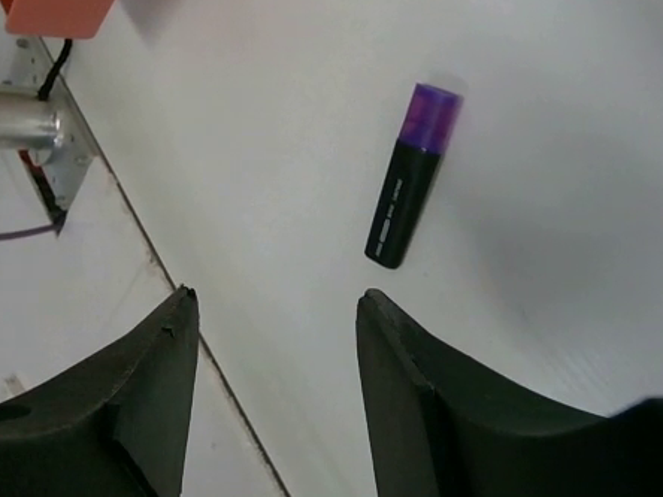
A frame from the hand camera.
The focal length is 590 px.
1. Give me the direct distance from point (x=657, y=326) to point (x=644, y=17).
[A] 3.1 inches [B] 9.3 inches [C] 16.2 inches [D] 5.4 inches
[D]
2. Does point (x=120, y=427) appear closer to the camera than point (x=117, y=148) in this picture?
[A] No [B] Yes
[B]
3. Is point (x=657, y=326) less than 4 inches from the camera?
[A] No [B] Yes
[A]
